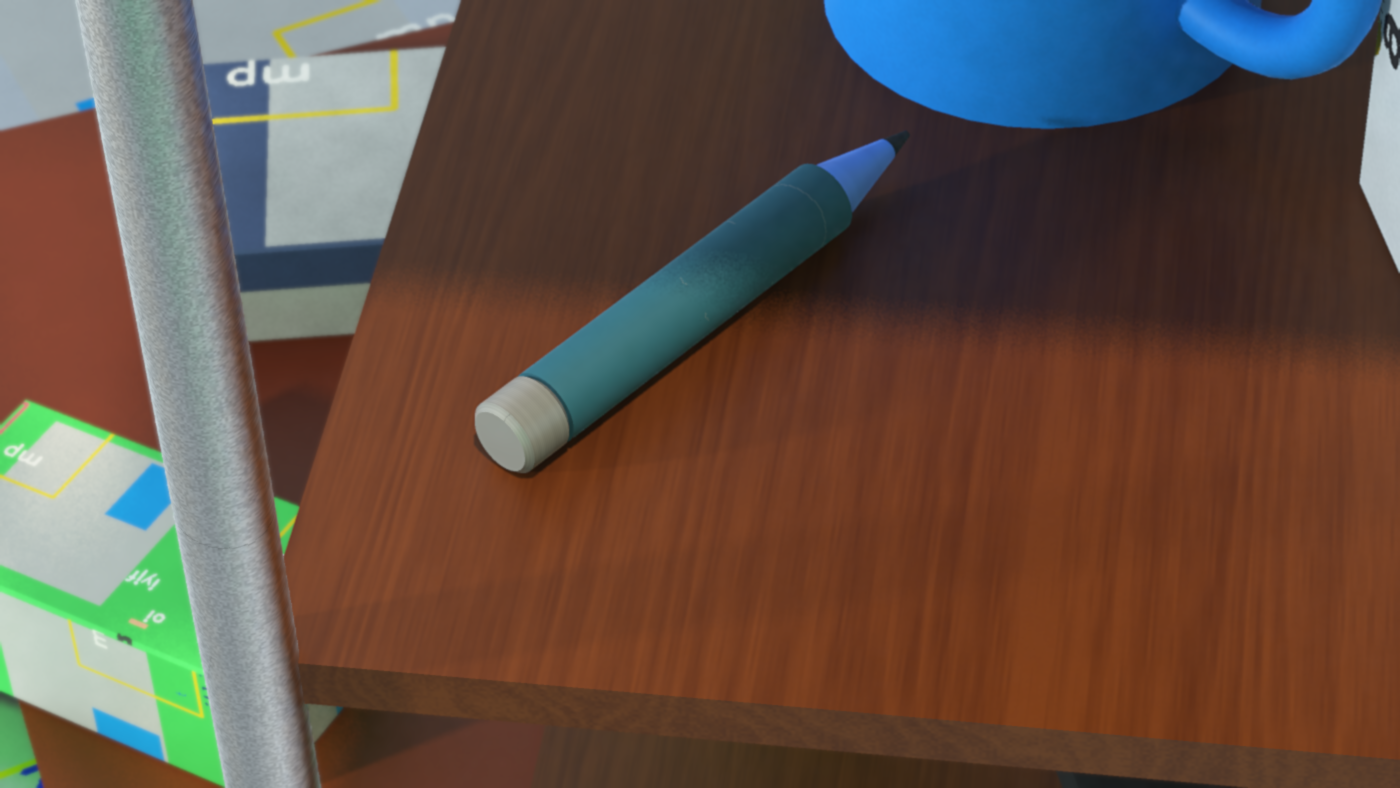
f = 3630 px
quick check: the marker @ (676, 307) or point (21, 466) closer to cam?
marker @ (676, 307)
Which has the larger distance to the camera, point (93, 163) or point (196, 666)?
point (93, 163)
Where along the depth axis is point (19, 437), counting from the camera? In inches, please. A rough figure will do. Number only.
31
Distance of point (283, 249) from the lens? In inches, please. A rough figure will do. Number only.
34
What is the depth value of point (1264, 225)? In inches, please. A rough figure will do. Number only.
23
